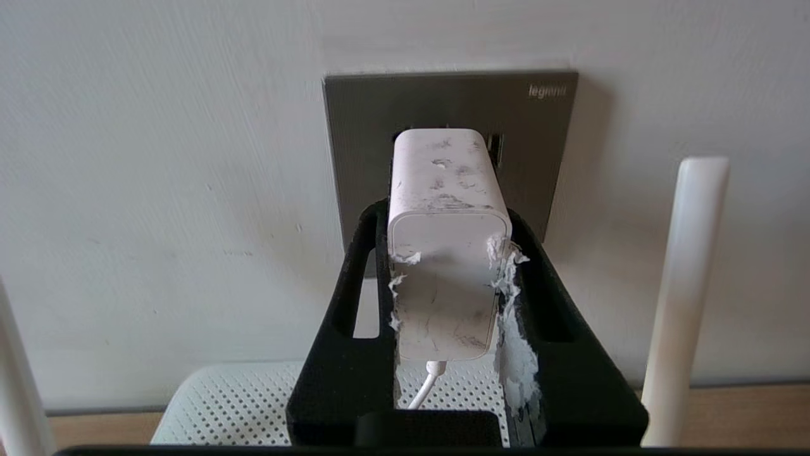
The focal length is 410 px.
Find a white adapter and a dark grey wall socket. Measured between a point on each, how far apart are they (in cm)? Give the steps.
White adapter: pixel (448, 217), depth ≈ 9.7 cm
Dark grey wall socket: pixel (510, 105), depth ≈ 14.8 cm
Offset in the image plane ≈ 5.1 cm
Depth offset = 14.8 − 9.7 = 5.1 cm
Distance = √(offset in the image plane² + depth offset²) = √(5.1² + 5.1²) = 7.2 cm
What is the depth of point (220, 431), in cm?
21.7
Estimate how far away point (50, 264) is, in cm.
19.3
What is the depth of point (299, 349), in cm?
23.4
